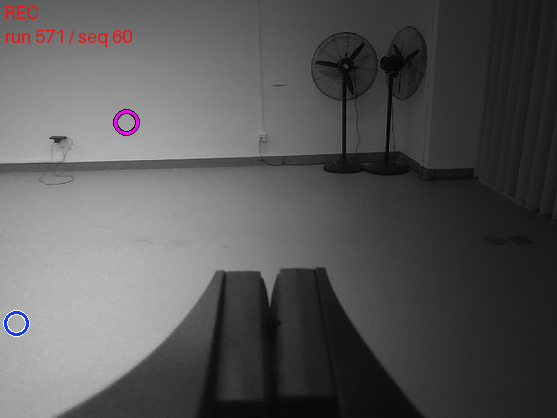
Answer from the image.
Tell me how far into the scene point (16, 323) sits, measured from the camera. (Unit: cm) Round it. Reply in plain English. That's 178 cm.
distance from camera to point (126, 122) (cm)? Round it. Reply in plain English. 426 cm.
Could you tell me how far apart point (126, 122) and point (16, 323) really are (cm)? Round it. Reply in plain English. Estimated: 279 cm.
